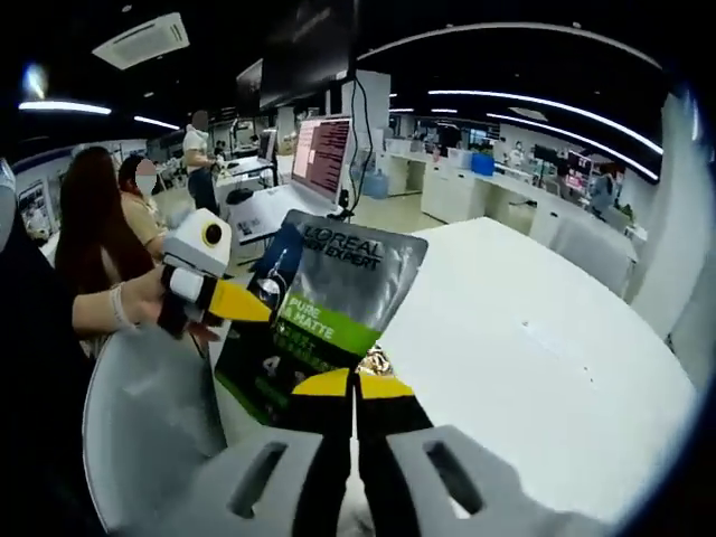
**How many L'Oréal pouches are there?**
There is one L'Oréal pouch.

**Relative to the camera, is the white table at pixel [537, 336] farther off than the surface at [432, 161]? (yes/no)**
No.

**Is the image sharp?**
No, it's rather soft, with fisheye distortion.

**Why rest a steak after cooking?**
Resting lets the juices settle so less runs out when it's cut.

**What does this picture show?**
A gripper with yellow tips reaches toward a silver, black and green L'Oréal pouch beside a white table in a busy open office, while a person at the left holds another yellow-tipped device.

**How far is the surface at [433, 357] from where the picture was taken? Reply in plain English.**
I'd estimate 36.3 cm.

